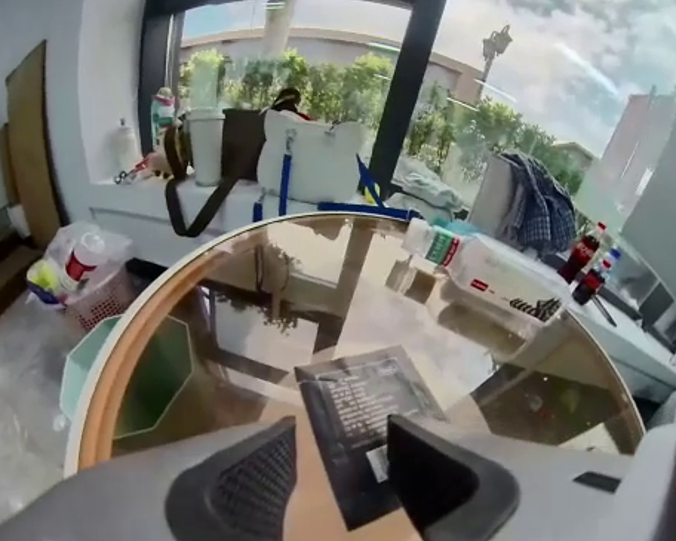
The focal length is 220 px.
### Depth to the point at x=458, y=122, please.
~678 mm

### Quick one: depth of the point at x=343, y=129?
~433 mm

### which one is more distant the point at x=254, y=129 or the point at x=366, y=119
The point at x=366, y=119

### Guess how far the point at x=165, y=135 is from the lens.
~475 mm

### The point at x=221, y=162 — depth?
~542 mm

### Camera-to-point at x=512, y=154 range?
~486 mm

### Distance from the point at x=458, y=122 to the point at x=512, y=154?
~287 mm

